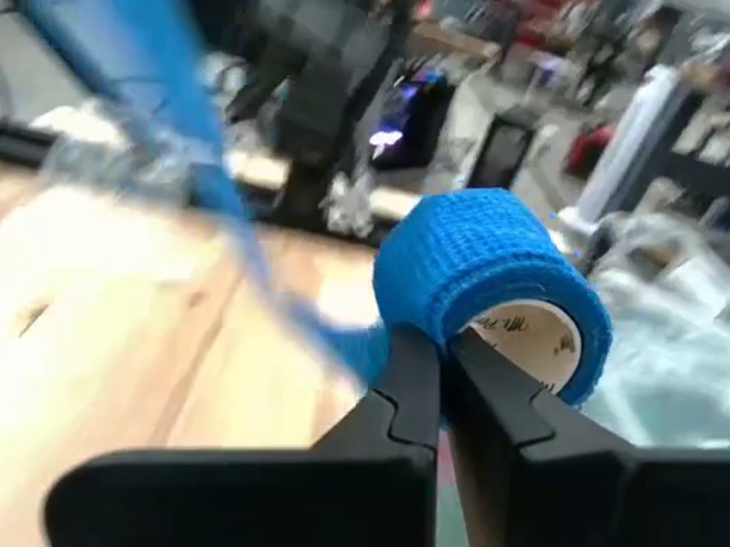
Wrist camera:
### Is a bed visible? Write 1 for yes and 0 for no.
0

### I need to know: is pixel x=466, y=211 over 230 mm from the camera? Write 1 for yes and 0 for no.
0

